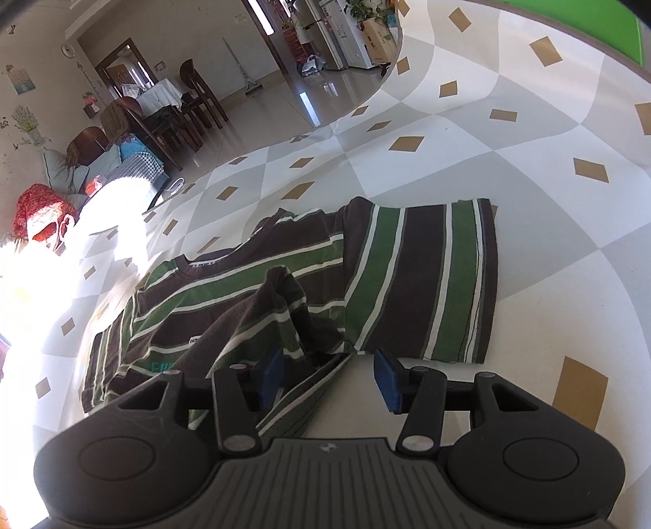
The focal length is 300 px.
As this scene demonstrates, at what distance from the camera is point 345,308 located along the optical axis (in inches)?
9.74

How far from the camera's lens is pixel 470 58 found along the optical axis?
0.411 m

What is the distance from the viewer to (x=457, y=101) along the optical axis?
460mm

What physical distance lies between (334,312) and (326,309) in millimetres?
10

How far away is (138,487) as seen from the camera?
0.037 metres

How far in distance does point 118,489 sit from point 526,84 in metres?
0.595

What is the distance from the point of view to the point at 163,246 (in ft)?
1.929

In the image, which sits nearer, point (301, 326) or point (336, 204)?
point (301, 326)

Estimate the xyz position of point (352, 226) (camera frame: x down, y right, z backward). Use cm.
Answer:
(-5.7, 2.5, -30.7)

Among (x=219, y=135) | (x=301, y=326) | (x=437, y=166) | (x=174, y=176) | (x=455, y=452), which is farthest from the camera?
(x=219, y=135)

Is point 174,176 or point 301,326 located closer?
point 301,326

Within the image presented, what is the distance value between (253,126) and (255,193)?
214.9cm

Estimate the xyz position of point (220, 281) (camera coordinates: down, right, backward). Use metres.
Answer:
(-0.002, -0.126, -0.343)

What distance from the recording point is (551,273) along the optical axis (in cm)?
19.0

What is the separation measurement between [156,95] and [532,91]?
2.672 meters

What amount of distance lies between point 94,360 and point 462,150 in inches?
25.34

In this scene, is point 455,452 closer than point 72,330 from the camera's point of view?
Yes

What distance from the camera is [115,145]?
1.604 meters

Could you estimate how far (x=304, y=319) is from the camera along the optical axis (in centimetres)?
20.4

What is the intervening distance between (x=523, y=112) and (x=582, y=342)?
1.253ft

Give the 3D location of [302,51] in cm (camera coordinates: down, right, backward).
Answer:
(-304.7, -33.2, -313.4)

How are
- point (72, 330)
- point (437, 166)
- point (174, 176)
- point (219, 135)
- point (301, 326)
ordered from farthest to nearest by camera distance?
1. point (219, 135)
2. point (174, 176)
3. point (72, 330)
4. point (437, 166)
5. point (301, 326)

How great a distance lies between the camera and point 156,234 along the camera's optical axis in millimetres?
670
